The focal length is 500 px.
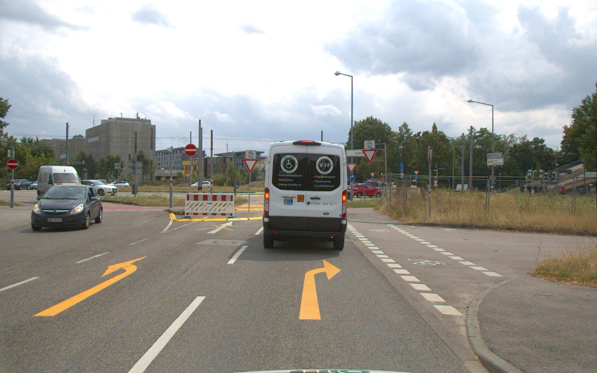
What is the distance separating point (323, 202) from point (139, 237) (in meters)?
6.38

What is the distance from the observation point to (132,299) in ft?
22.0

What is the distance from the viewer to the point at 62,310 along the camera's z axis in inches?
243

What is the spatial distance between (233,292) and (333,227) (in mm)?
4331

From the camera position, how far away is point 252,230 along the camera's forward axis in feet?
57.1

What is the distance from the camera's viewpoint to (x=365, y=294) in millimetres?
7259

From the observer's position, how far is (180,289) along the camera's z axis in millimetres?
7382

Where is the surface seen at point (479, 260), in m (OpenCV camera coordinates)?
(3.96, 1.64, 11.29)

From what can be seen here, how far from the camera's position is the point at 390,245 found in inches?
540

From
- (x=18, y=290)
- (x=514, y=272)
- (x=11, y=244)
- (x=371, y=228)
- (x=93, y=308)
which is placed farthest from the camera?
(x=371, y=228)

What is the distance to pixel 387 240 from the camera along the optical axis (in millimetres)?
15013

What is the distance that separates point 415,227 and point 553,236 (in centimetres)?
483

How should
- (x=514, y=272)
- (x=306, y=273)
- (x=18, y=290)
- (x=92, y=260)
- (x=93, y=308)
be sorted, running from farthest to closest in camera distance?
(x=92, y=260) → (x=514, y=272) → (x=306, y=273) → (x=18, y=290) → (x=93, y=308)

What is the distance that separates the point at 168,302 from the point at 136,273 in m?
2.50

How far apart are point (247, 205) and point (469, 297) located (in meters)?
26.9

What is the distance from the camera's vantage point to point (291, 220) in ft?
36.6

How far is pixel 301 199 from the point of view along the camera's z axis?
1132cm

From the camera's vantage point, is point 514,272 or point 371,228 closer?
point 514,272

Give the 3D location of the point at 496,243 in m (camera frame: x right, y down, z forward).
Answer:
(5.59, 1.66, 14.56)

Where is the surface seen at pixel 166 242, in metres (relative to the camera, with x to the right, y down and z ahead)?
(-3.68, 1.51, 13.48)

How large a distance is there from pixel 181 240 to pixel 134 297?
7.16m

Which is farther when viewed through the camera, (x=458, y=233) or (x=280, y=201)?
(x=458, y=233)

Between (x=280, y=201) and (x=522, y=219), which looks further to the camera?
(x=522, y=219)
